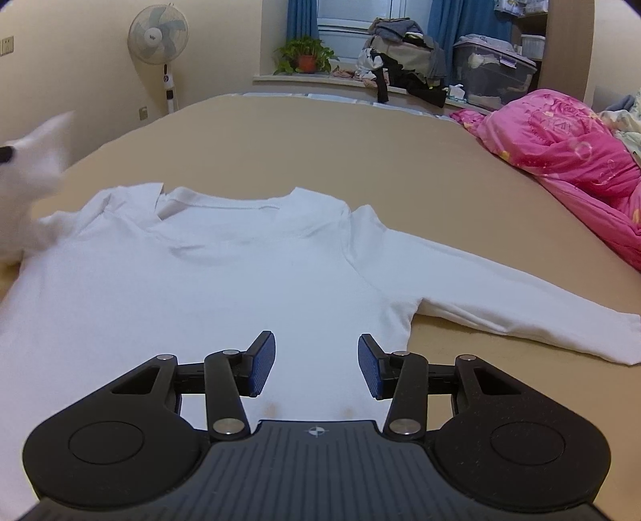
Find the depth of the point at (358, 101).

Approximately 4.1 ft

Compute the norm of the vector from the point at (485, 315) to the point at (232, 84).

Approximately 7.0 ft

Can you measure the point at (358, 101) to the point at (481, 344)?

Approximately 4.3 ft

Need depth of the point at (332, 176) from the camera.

Approximately 1.8 ft

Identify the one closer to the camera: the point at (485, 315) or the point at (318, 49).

The point at (485, 315)

